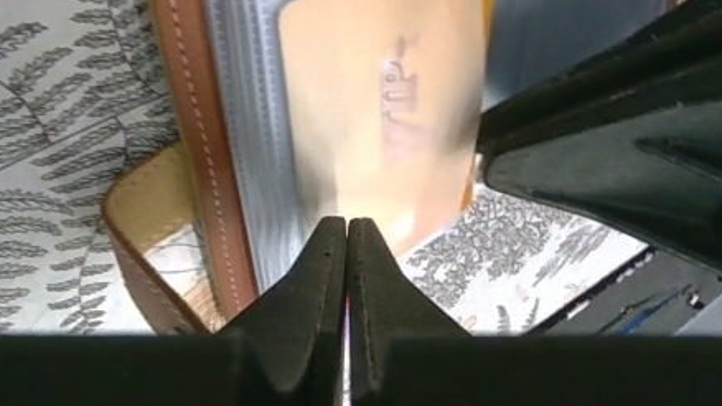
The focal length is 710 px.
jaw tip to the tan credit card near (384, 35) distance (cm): 4
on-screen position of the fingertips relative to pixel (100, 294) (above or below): above
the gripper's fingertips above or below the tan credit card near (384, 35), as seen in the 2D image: below
